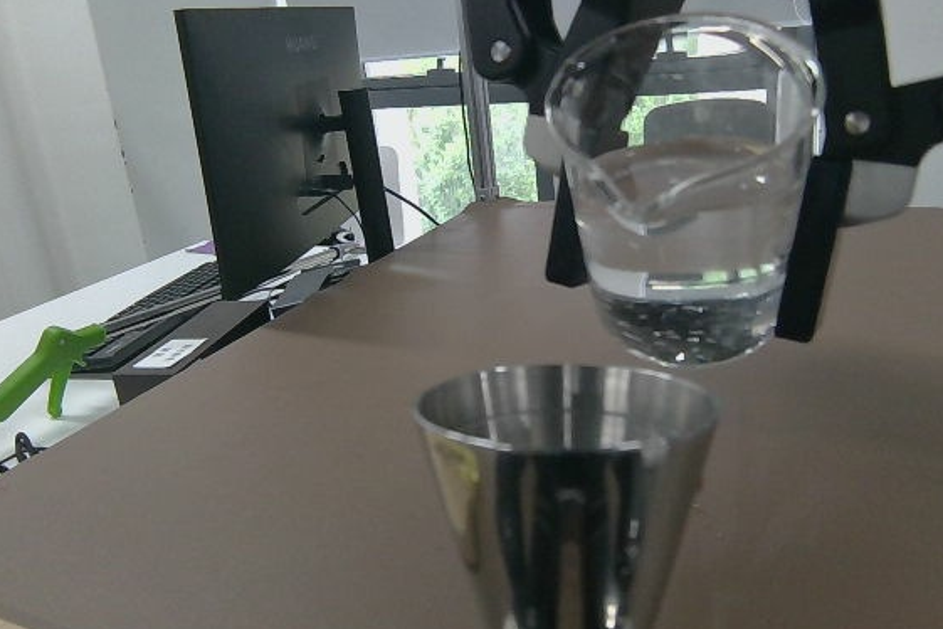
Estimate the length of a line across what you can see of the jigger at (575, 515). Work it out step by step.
Real span ~ 3.5 cm
Edges: (447, 515), (684, 515)
Apparent span = 684 - 447 = 237 px
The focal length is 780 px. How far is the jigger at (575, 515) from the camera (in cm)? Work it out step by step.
Distance from the camera = focal length * real span / apparent span = 780 * 3.5 / 237 = 11.5 cm
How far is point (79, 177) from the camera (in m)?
2.294
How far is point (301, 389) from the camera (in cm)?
71.9
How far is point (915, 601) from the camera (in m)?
0.407
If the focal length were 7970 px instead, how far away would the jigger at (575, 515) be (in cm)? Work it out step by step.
Distance from the camera = focal length * real span / apparent span = 7970 * 3.5 / 237 = 117.7 cm
